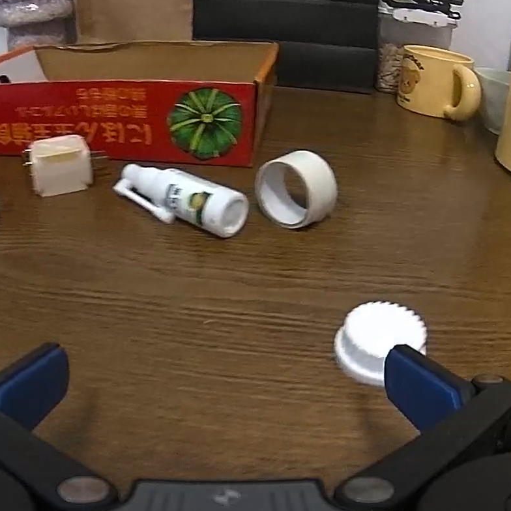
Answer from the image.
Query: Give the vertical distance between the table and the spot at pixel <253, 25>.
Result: Its height is 83 mm.
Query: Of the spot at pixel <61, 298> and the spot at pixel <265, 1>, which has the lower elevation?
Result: The spot at pixel <61, 298> is lower.
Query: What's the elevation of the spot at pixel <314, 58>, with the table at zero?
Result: It's 43 mm up.
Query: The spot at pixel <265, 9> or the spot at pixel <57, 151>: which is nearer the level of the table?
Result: The spot at pixel <57, 151> is lower.
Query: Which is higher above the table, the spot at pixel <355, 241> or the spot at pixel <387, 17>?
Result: It's the spot at pixel <387, 17>.
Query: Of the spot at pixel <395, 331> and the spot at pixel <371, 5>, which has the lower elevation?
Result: It's the spot at pixel <395, 331>.
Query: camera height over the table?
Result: The camera is at 158 mm.
